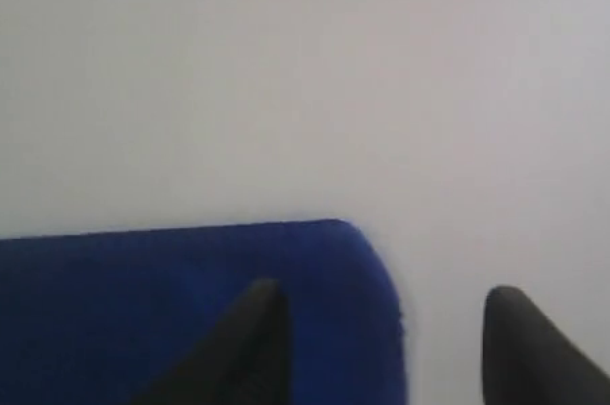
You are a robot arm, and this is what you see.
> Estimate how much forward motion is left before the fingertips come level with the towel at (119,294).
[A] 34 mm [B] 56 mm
[B]
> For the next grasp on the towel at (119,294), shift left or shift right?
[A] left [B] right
[A]
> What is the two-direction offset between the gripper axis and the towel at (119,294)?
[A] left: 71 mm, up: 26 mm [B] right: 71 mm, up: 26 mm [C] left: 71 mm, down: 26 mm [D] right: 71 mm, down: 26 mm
[C]
